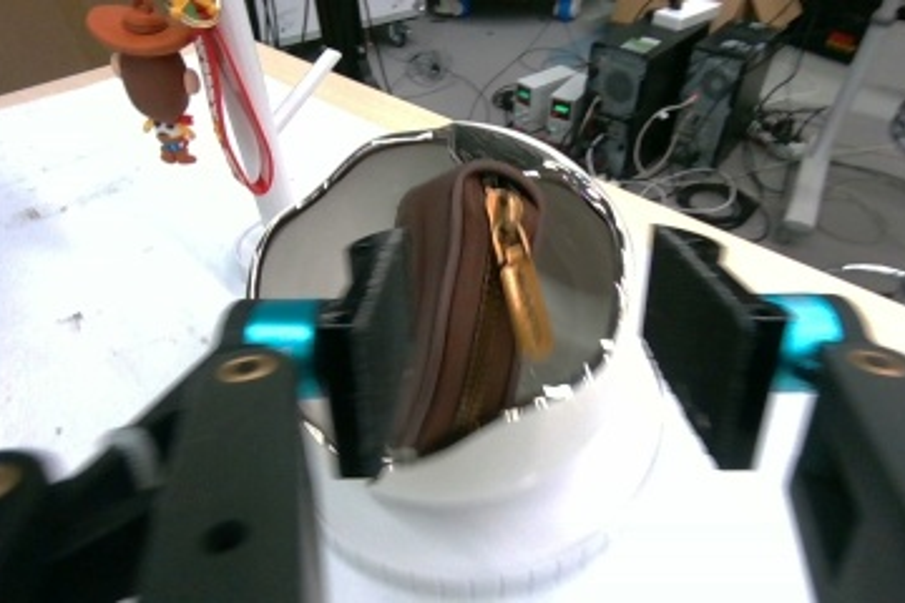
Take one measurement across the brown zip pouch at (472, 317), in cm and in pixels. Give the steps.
Actual size ≈ 7.2 cm
Opposite edges: (469, 433), (478, 162)
Apparent size = √((478 − 469)² + (433 − 162)²) = 271 px
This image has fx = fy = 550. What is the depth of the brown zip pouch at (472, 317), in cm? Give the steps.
Depth = focal length × actual size / apparent size = 550 × 7.2 / 271 = 14.6 cm
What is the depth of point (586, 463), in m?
0.21
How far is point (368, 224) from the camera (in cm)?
19.9
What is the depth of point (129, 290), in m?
0.30
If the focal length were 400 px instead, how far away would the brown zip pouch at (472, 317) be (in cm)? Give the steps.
Depth = focal length × actual size / apparent size = 400 × 7.2 / 271 = 10.6 cm
